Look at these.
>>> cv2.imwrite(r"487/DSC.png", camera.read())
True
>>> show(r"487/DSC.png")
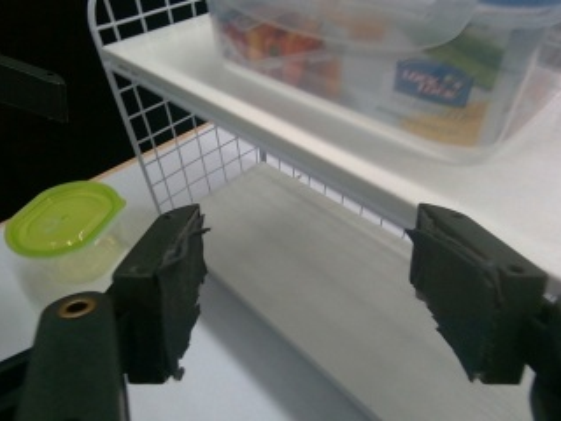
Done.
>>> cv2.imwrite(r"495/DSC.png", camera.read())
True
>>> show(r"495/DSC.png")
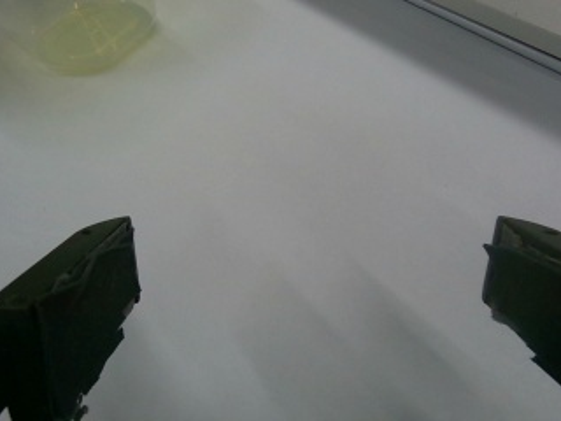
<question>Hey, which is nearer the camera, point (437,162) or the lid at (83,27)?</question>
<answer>point (437,162)</answer>
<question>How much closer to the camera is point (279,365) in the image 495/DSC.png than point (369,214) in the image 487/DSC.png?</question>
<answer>29.0 cm</answer>
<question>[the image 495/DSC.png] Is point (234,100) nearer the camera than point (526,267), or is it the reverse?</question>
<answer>point (526,267)</answer>
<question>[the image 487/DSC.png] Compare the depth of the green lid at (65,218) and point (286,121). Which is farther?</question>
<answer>the green lid at (65,218)</answer>
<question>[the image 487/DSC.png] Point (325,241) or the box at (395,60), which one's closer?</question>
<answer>the box at (395,60)</answer>
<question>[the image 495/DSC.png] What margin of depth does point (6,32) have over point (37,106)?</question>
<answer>3.6 cm</answer>
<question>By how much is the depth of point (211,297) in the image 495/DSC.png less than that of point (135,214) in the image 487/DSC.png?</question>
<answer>31.3 cm</answer>
